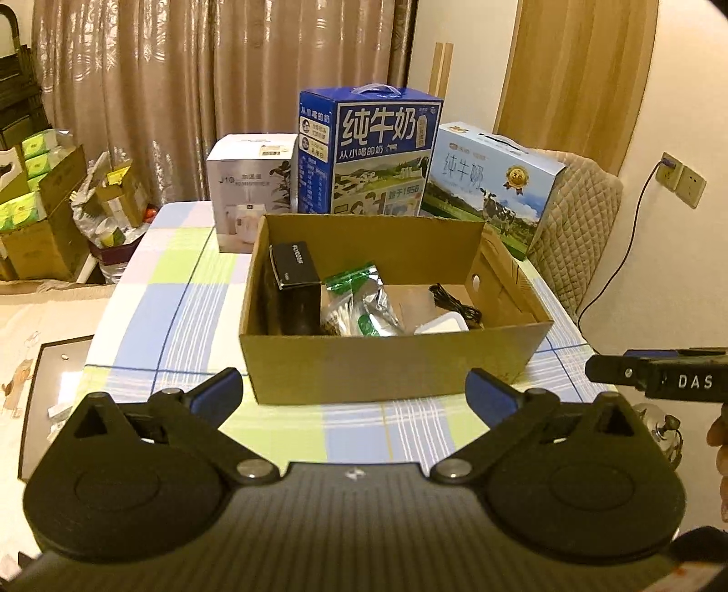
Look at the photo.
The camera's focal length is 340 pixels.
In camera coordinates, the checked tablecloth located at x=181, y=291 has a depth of 497 millimeters.
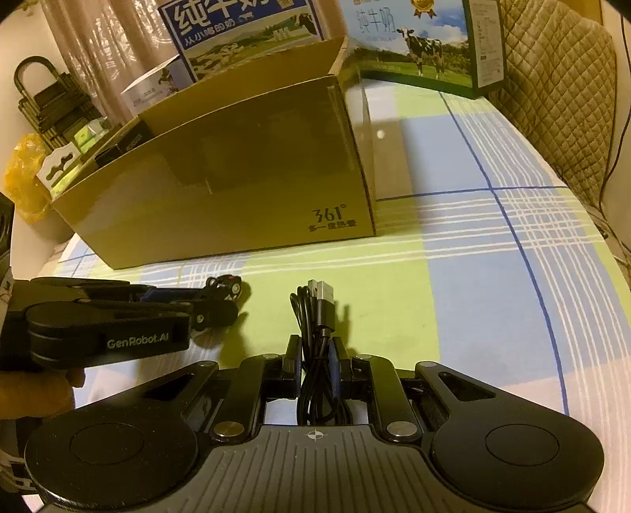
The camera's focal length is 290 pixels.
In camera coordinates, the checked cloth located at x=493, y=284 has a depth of 171 millimeters.
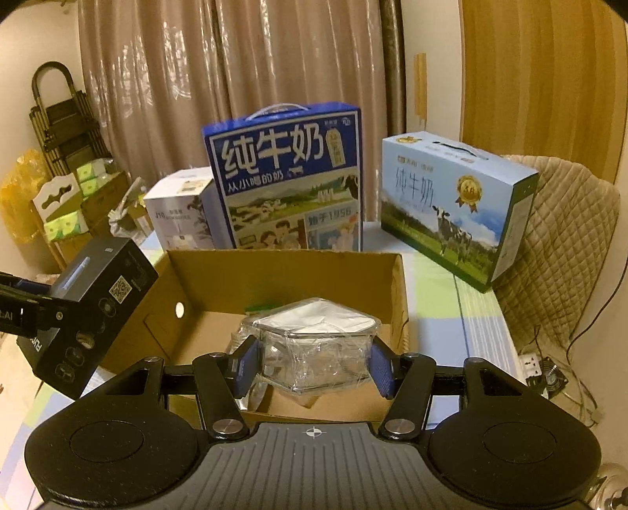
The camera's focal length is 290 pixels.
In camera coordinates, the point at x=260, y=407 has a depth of 334 millimeters.
